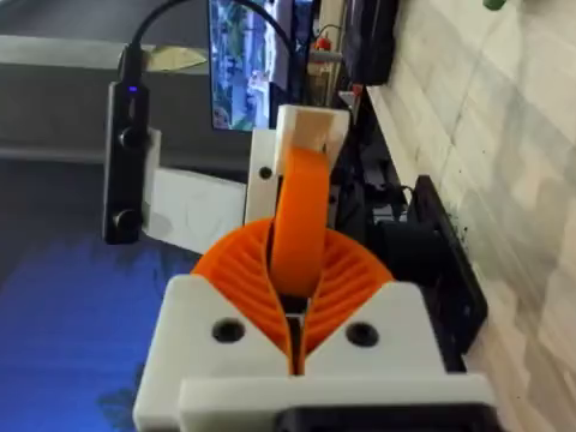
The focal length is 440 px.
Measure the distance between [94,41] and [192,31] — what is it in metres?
0.743

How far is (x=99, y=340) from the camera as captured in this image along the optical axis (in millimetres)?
2366

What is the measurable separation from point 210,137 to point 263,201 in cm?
312.3

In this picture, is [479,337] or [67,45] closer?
[479,337]

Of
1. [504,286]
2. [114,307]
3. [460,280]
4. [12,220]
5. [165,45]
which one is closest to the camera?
[504,286]

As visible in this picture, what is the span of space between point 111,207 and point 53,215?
298.8cm

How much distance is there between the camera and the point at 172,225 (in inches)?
13.45

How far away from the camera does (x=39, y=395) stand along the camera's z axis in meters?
2.129

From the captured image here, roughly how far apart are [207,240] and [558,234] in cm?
23.7

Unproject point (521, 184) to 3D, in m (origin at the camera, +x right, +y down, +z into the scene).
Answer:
(0.170, -0.023, 0.322)

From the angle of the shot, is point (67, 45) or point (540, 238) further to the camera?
point (67, 45)

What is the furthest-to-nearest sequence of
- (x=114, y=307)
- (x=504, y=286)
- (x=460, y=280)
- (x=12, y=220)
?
(x=12, y=220)
(x=114, y=307)
(x=460, y=280)
(x=504, y=286)

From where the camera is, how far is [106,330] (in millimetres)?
2412

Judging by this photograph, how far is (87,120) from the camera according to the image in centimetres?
315.1

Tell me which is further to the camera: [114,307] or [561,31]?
[114,307]

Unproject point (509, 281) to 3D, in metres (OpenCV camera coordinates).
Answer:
(0.165, 0.049, 0.330)

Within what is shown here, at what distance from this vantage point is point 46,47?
3123 mm

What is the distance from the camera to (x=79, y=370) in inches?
88.28

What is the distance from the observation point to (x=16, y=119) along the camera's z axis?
313.3 cm

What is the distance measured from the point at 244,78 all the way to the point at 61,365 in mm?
1747

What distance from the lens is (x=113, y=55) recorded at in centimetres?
312.2

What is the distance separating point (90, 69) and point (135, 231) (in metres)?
3.039

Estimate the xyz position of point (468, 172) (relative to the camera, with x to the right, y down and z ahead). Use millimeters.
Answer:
(166, -40, 406)
